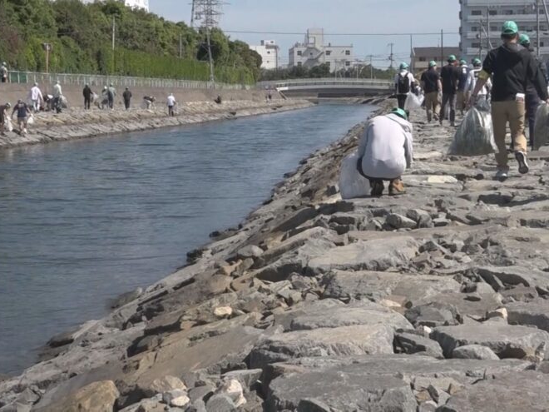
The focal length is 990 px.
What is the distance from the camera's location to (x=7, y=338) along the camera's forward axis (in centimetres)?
839

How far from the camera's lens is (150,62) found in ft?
251

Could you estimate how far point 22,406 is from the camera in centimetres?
584

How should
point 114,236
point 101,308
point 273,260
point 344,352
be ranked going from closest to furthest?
point 344,352
point 273,260
point 101,308
point 114,236

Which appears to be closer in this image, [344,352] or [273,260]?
[344,352]

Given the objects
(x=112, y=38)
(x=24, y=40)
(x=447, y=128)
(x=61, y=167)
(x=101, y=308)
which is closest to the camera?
(x=101, y=308)

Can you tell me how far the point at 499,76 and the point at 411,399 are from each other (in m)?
6.55

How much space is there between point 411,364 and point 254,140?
35.5 m

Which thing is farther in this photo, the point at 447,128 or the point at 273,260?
the point at 447,128

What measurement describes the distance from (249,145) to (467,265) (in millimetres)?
30170

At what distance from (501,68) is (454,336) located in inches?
228

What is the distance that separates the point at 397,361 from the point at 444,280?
172 cm

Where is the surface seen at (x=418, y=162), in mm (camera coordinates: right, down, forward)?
(1867, -560, 12841)

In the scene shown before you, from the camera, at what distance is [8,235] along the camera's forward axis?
14.0m

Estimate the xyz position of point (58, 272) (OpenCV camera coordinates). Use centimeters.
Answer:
(-245, 76, 1122)

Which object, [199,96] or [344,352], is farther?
[199,96]

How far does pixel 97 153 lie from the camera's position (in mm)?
30583

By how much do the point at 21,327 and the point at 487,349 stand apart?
18.2 feet

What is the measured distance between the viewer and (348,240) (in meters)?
7.46

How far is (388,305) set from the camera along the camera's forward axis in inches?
208

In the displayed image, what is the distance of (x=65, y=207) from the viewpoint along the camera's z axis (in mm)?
17102

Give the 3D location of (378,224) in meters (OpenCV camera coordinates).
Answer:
(0.83, 0.15, 7.92)

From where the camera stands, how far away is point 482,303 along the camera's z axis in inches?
203
